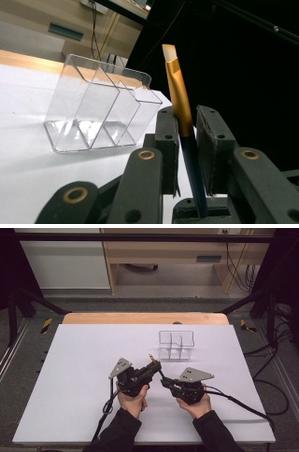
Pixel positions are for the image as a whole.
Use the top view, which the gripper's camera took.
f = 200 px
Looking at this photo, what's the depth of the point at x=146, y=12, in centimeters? 138.1 centimeters
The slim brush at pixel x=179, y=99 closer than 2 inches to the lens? no
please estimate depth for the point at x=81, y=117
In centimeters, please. 22.4 centimeters
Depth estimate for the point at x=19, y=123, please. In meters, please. 0.251 meters
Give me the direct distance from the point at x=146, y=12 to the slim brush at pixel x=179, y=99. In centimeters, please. 145.2 centimeters
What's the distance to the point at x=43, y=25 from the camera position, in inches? 48.7 inches
